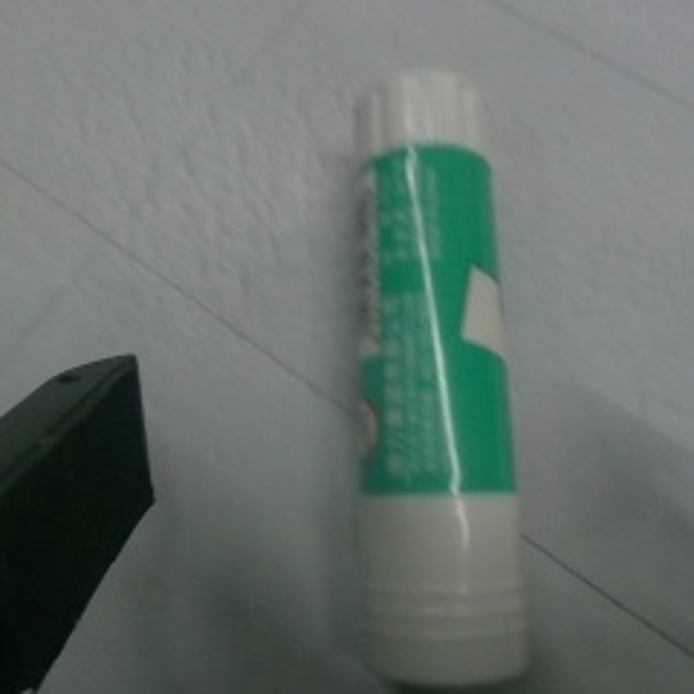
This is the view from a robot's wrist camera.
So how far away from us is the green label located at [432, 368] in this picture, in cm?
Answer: Looks like 9.6 centimeters.
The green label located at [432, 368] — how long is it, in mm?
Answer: My estimate is 56 millimeters.
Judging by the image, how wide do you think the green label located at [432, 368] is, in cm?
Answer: 2.2 centimeters or so.
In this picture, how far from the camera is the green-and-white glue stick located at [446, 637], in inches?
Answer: The depth is 3.6 inches.
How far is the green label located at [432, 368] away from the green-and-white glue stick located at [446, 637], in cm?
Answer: 4.0 centimeters
